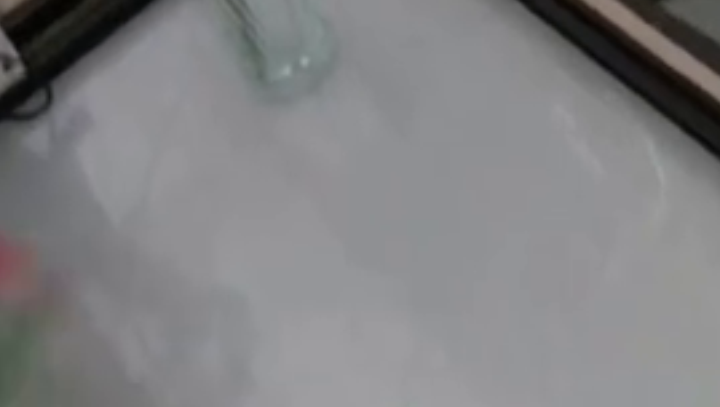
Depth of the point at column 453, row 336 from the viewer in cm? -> Roughly 47.8 centimeters.
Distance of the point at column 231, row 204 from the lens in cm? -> Roughly 59.0 centimeters.
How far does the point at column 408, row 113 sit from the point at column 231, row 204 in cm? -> Roughly 12.8 centimeters.
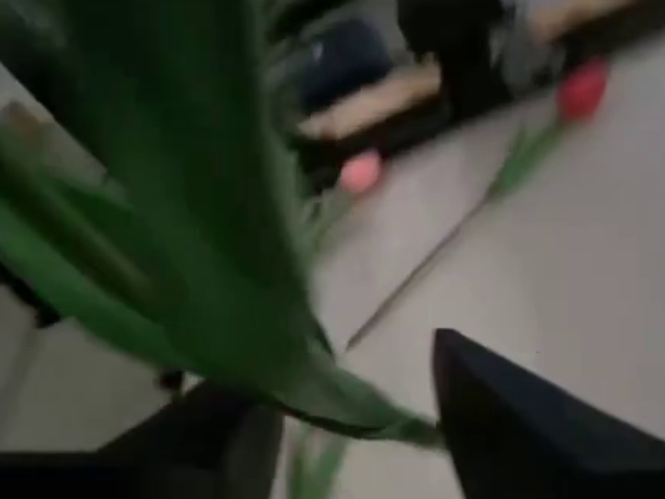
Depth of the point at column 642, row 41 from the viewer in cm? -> Roughly 52.2 centimeters.
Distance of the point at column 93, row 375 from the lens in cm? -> Roughly 201.5 centimeters.
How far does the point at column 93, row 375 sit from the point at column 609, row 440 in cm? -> Roughly 224.6 centimeters.
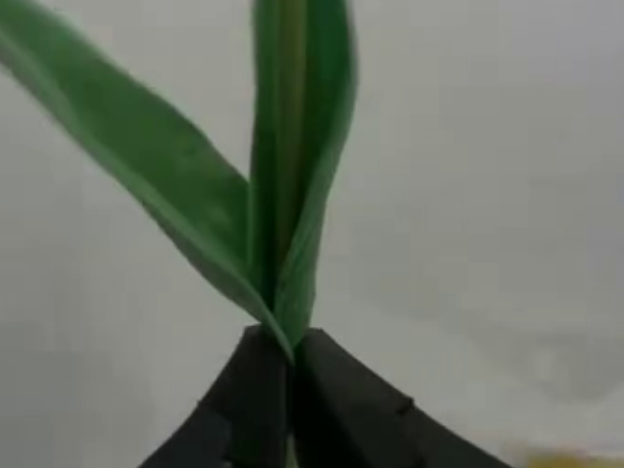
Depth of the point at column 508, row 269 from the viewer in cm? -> Roughly 28.0 centimeters.
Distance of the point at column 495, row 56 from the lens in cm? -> Roughly 29.2 centimeters.
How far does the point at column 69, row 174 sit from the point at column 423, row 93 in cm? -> Roughly 15.5 centimeters.
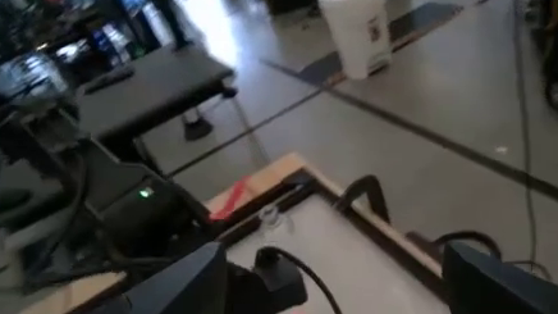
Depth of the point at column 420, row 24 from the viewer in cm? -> Roughly 344.4 centimeters.
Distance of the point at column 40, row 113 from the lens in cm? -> Roughly 42.8 centimeters.
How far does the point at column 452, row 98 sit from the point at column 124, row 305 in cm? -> Roughly 264.5 centimeters.
